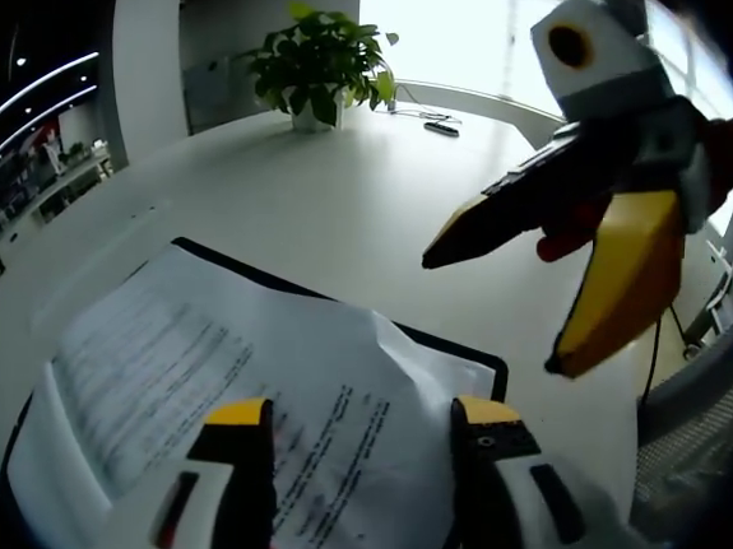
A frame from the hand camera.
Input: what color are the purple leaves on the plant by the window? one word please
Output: green
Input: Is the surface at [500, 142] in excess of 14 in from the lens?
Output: Yep
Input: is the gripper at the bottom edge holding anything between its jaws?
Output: no, its jaws are open with nothing gripped between them.
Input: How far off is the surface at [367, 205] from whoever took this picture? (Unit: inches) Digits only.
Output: 11.5
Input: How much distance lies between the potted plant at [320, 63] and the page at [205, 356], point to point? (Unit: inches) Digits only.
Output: 23.6
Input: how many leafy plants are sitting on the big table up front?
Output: just one
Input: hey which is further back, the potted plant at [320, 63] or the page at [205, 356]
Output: potted plant
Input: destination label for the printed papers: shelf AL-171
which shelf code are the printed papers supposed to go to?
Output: they should go to shelf AL-171.
